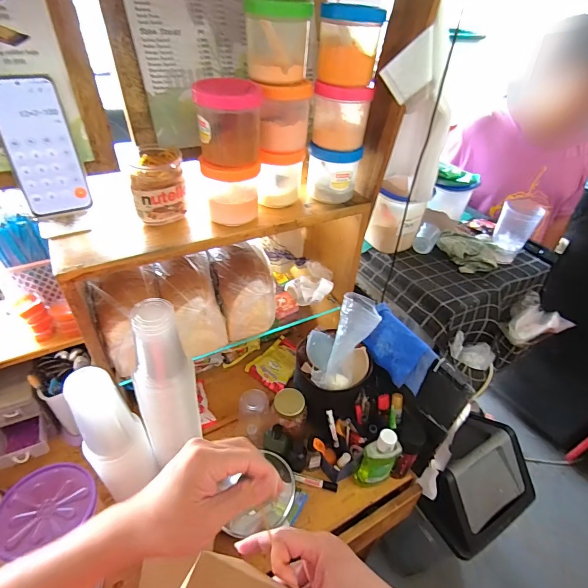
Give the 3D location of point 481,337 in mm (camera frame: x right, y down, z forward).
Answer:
(469, 108, 910)

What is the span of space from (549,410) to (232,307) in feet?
6.432

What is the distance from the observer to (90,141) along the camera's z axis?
515mm

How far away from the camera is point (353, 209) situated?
2.118 ft

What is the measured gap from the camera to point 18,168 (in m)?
0.463

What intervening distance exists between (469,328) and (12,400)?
0.993 metres

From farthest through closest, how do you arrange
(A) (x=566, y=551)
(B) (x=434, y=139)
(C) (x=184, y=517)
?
(A) (x=566, y=551) → (B) (x=434, y=139) → (C) (x=184, y=517)

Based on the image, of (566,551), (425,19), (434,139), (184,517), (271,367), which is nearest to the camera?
(184,517)

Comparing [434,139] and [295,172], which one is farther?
[295,172]

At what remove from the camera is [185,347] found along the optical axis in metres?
0.608

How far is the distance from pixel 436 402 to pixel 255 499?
466 mm

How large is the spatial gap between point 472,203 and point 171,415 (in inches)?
45.18

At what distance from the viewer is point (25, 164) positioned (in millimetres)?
467

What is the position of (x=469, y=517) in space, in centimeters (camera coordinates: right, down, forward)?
(46.3, 58.9, 96.2)

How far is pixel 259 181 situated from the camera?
1.992 ft

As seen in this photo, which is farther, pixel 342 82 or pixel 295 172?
pixel 295 172

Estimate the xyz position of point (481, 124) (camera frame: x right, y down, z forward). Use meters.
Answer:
(0.595, -0.536, 1.155)

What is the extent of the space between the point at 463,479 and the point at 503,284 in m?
0.521

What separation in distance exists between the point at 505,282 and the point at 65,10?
3.133 feet

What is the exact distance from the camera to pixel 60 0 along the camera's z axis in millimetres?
455

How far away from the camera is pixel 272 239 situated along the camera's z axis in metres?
0.803

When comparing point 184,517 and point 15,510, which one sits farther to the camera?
point 15,510

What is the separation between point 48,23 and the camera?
458mm
